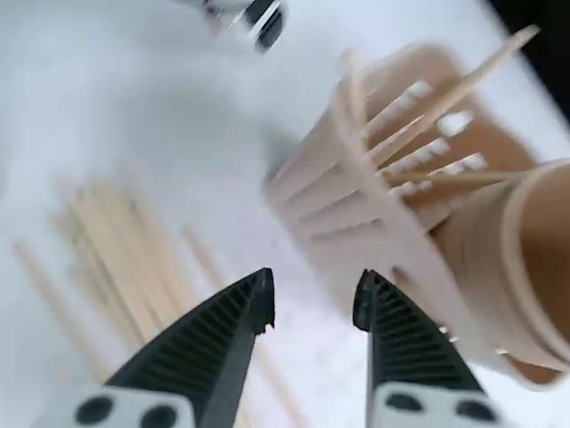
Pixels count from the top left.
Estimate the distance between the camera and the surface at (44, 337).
Approximately 0.255 m
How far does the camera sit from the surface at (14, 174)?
Approximately 0.265 m
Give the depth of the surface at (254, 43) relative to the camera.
Approximately 0.334 m
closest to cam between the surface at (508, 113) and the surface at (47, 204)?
The surface at (47, 204)
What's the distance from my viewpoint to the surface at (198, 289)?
Approximately 0.286 m
